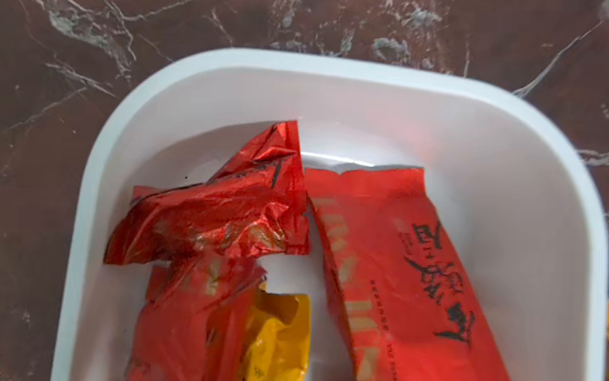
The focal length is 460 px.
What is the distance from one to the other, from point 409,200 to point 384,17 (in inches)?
3.28

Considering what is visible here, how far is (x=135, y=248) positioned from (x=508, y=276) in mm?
138

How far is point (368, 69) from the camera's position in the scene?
0.153 metres

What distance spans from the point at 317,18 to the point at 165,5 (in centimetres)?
7.2

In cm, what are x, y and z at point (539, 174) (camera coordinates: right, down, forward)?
(7.5, -0.5, 17.0)

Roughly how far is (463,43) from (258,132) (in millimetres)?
113

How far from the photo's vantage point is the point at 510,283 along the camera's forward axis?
0.188 m

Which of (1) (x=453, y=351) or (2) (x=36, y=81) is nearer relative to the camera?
(1) (x=453, y=351)

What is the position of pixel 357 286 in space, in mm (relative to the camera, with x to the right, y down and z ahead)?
(17, 32, 168)

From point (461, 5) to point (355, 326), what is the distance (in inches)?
6.15

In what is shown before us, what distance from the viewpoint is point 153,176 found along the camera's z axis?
0.530ft

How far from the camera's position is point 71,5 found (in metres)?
0.198

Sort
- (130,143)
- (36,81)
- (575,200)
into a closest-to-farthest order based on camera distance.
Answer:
(130,143) → (575,200) → (36,81)

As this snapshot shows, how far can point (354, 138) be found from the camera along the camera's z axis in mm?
200

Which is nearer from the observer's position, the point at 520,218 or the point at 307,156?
the point at 520,218

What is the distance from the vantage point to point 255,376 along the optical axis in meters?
0.139

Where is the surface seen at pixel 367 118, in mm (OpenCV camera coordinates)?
(22, -25, 183)

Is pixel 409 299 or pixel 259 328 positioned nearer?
pixel 259 328

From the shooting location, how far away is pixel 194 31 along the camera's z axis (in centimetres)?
20.9

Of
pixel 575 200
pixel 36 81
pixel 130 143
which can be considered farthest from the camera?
pixel 36 81

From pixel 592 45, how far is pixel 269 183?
0.566 feet

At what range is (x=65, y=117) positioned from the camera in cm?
19.3

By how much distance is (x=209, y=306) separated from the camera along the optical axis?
0.415 feet
